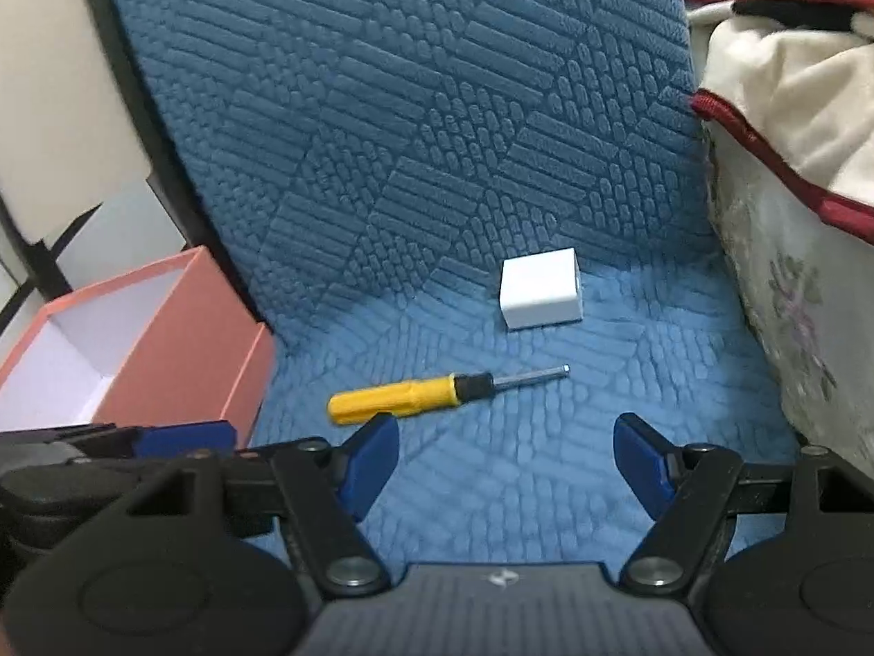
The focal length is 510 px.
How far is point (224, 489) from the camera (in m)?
0.07
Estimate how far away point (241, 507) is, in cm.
7.8
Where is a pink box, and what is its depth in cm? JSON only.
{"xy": [152, 344], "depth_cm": 27.7}
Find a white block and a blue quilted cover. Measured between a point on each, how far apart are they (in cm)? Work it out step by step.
White block: at (541, 292), depth ≈ 34.0 cm
Blue quilted cover: at (407, 82), depth ≈ 29.8 cm
Difference across the image ≈ 15.6 cm
Depth difference = 34.0 − 29.8 = 4.2 cm
Straight-line distance = √(difference across the image² + depth difference²) = √(15.6² + 4.2²) = 16.2 cm
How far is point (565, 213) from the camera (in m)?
0.35
